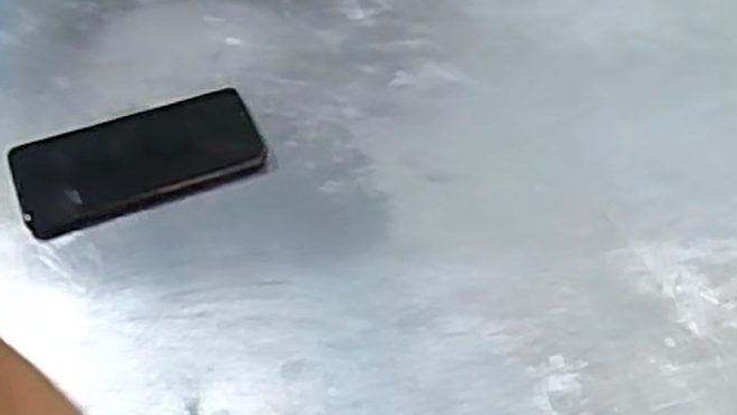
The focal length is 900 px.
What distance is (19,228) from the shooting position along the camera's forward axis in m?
0.572

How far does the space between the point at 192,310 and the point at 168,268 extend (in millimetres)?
35

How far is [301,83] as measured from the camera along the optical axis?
66.5cm

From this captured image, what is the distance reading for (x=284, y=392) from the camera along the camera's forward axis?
0.502m

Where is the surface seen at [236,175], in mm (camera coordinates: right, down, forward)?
(-88, -21, 602)

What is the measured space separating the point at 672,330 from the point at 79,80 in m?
0.447

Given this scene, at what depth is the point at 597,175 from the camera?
2.026 ft

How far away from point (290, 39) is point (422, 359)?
294mm

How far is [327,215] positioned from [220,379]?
0.136 metres

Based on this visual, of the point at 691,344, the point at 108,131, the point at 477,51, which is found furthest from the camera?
the point at 477,51

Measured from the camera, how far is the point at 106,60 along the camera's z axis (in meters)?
0.672

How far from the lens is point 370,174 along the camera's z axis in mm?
608

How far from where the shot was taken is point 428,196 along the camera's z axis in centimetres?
59.9

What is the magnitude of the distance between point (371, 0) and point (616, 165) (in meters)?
0.245

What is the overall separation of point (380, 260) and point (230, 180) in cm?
11.9

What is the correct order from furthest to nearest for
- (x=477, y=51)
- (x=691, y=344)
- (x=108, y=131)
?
(x=477, y=51) → (x=108, y=131) → (x=691, y=344)

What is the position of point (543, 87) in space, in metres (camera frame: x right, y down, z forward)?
(0.131, -0.090, 0.668)

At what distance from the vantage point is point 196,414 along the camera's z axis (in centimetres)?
49.1

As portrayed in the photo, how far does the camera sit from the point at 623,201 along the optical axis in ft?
1.987

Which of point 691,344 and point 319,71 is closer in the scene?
point 691,344

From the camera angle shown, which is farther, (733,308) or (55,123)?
(55,123)

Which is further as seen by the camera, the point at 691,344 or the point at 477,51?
the point at 477,51

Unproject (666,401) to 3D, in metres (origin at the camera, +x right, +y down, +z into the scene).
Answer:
(0.169, 0.110, 0.505)
